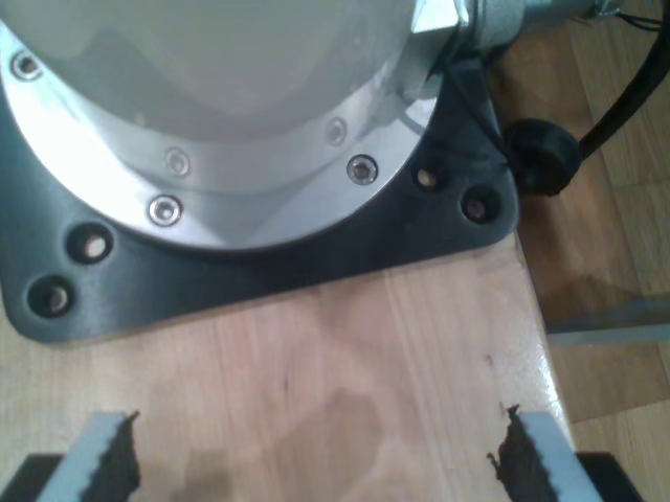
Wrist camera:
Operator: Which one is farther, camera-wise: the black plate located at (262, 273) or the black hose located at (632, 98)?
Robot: The black hose lies farther out.
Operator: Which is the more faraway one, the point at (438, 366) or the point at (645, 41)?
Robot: The point at (645, 41) lies farther out.
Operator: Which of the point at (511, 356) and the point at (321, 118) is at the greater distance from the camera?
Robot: The farther one is the point at (511, 356).
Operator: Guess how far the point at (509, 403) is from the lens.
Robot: Estimated at 187 millimetres.
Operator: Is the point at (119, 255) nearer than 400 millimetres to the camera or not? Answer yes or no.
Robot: Yes.
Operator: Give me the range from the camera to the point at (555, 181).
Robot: Close to 196 millimetres.
